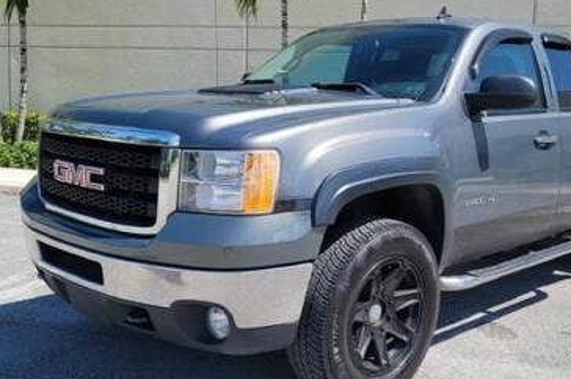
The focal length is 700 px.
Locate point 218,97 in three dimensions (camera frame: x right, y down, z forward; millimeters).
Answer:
(-346, -483, 3697)

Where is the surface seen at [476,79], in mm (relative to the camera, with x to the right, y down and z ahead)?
(1086, -631, 3871)

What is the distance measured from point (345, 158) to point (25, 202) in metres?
1.83

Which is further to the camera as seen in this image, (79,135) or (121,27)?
(121,27)

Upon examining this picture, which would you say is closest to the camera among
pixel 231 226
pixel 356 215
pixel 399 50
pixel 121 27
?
pixel 231 226

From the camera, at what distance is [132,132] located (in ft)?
10.3

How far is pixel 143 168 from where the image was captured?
3084 mm

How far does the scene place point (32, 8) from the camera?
14109mm

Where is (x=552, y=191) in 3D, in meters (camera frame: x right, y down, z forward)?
(1.71, 0.02, 4.31)

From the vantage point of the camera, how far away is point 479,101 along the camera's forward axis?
12.0 ft

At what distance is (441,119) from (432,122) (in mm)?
89

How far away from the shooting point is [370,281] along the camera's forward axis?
3.26 m

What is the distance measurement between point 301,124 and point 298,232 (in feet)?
1.57

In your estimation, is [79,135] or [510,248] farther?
[510,248]

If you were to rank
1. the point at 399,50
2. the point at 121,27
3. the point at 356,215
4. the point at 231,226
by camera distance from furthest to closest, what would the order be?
the point at 121,27, the point at 399,50, the point at 356,215, the point at 231,226

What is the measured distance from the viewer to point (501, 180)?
3865 millimetres

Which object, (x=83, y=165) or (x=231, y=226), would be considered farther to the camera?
(x=83, y=165)

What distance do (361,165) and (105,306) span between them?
51.0 inches

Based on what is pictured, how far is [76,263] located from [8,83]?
12.2 metres

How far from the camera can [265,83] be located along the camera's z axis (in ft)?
14.7

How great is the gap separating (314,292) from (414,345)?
78cm

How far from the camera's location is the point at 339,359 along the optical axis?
3.09 meters

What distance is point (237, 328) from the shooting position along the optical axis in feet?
9.61
